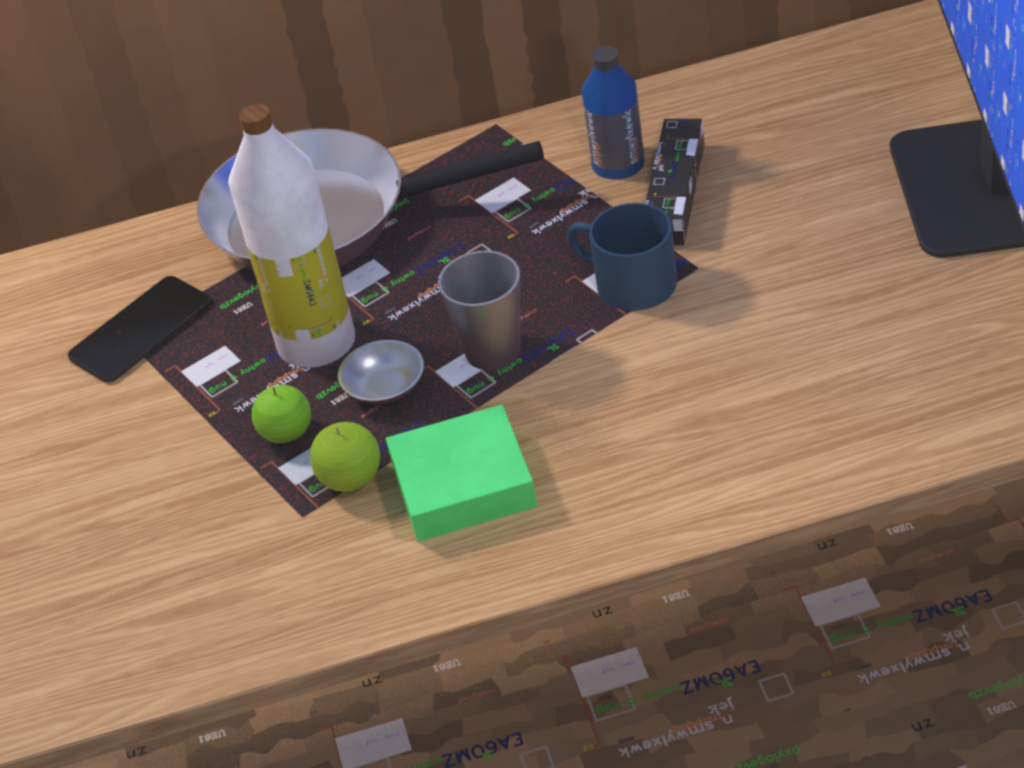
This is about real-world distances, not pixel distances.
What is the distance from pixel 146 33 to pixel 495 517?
0.90 metres

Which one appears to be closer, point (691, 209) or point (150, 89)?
point (691, 209)

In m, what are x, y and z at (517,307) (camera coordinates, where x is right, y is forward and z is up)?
(0.006, 2.178, 0.080)

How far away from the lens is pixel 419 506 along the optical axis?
204.0 centimetres

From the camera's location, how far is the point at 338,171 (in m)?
2.50

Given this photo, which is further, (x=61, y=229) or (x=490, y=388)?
(x=61, y=229)

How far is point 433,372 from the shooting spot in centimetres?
223.0

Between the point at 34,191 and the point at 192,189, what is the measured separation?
0.21 meters

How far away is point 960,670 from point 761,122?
0.78m

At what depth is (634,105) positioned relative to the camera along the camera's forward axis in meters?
2.37

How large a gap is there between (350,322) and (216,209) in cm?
28.1

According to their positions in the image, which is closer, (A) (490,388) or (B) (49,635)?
(B) (49,635)

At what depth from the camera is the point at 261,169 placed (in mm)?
2091

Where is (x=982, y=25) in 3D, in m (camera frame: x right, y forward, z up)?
(0.489, 2.167, 0.372)

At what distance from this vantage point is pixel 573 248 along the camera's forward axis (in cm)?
229.4

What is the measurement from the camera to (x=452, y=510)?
204.2 centimetres

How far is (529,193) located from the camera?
2425 millimetres
